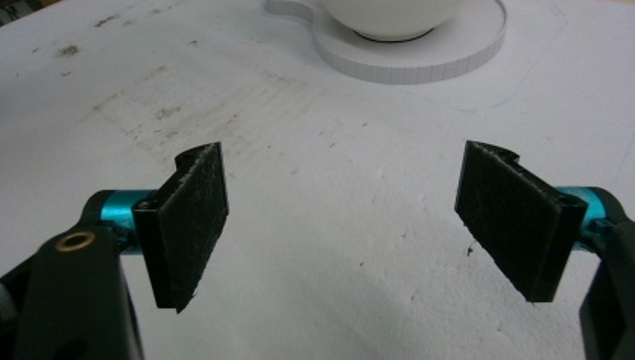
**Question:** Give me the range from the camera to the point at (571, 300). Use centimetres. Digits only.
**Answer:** 14.3

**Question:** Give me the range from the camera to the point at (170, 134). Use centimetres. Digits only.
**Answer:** 25.3

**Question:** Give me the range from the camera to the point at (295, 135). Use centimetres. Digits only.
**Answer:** 23.4

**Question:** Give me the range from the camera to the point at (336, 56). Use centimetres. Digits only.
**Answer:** 27.2

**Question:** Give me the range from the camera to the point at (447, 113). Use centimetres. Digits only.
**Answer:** 22.8

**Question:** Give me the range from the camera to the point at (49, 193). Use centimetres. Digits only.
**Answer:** 23.0

